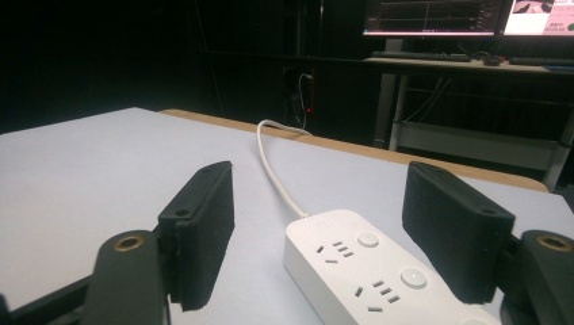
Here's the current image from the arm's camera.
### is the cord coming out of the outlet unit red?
No, the cord is white.

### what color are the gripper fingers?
Black or dark grey

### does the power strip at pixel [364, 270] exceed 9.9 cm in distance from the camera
yes

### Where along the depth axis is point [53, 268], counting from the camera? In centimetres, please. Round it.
~22 cm

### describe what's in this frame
Two dark gripper fingers reach over a pale tabletop toward a white power strip with its cord trailing back, with monitors on a desk in the dark background.

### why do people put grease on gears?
Grease cuts friction and wear where the gear teeth rub together.

